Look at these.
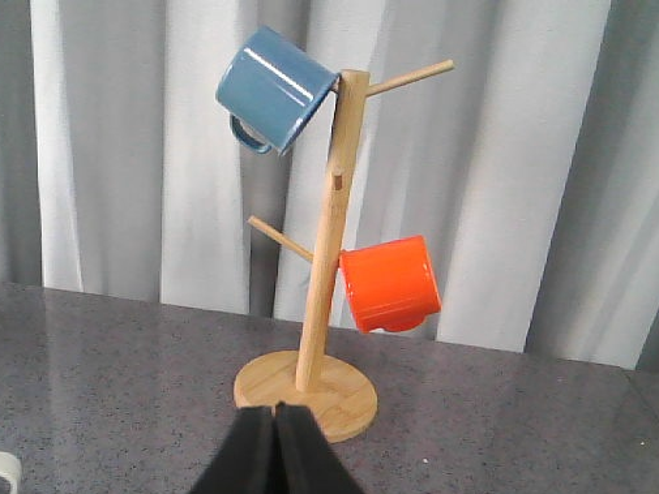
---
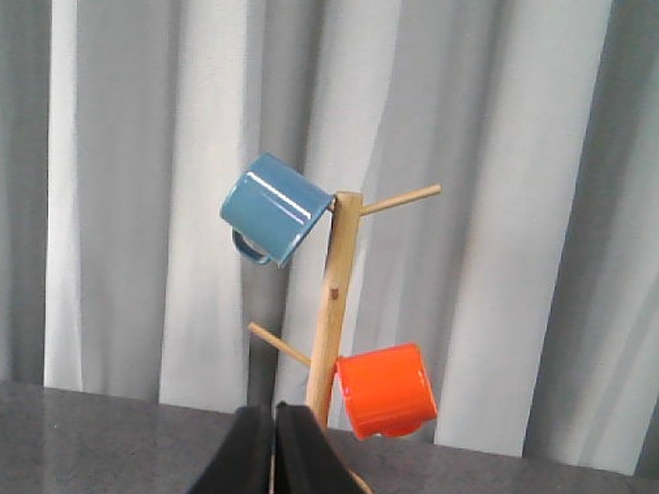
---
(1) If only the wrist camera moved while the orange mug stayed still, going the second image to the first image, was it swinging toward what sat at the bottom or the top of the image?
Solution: the bottom
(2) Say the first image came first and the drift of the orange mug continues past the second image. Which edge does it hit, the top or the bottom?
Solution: the bottom
